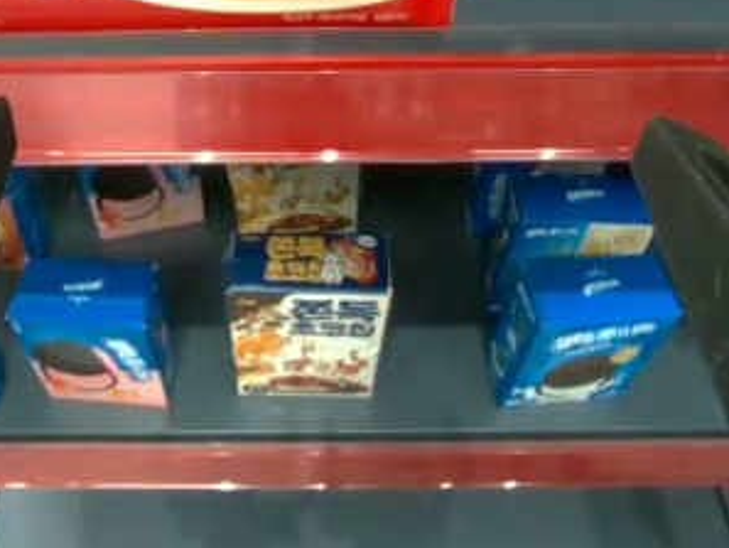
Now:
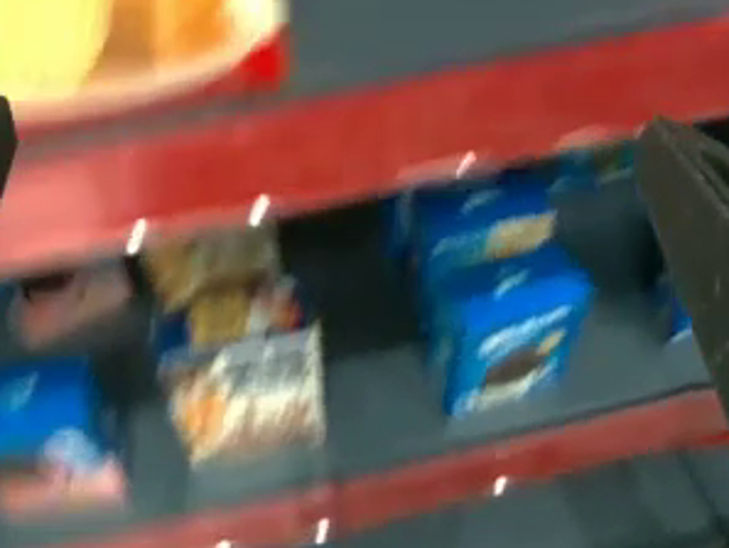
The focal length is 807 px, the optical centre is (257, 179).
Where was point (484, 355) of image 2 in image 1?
[553, 353]
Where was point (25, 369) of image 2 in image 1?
[91, 271]
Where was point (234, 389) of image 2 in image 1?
[293, 332]
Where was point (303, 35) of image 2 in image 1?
out of view
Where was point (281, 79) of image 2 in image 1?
[439, 25]
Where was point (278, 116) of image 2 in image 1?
[429, 63]
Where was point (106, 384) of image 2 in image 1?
[167, 301]
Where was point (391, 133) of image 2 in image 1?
[542, 105]
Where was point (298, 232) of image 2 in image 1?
[383, 189]
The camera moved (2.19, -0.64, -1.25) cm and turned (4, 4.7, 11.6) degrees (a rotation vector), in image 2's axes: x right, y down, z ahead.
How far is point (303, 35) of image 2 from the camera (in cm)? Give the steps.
Match in image 1: out of view, so can't triangulate
Depth by eye ~ 32.7 cm
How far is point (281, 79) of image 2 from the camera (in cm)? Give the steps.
Match in image 1: (439, 25)
Lens distortion: small
Corrected for the turn = (439, 25) rotated by (-4, -4.7, -11.6) degrees = (341, 58)
Shift in x = 341 - 281 = 60 px
Pixels from centre = 341 - 257 = 84 px
Depth = (focal length * move right - pixels from centre * move ahead) / shift = (807 * 2.19 - 84 * (-1.25)) / 60 = (1767.33 - (-105)) / 60 = 1872.33 / 60 = 31.2 cm
